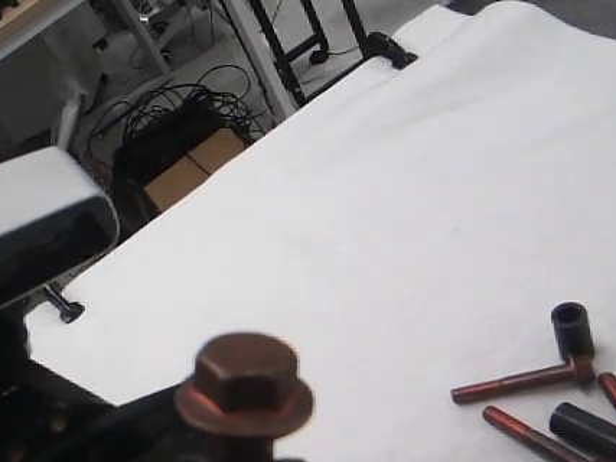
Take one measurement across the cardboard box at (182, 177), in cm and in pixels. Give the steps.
Real size ≈ 29.2 cm
Endpoints: (153, 201), (235, 135)
Size in pixels = √((235 - 153)² + (201 - 135)²) = 105 px
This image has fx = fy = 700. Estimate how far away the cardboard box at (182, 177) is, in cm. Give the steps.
Distance = focal length × real size / size in pixels = 700 × 29.2 / 105 = 194.7 cm
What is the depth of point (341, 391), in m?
0.451
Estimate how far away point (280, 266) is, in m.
0.565
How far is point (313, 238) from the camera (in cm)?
56.9
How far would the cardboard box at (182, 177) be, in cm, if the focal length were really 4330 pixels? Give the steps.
Distance = focal length × real size / size in pixels = 4330 × 29.2 / 105 = 1204.2 cm
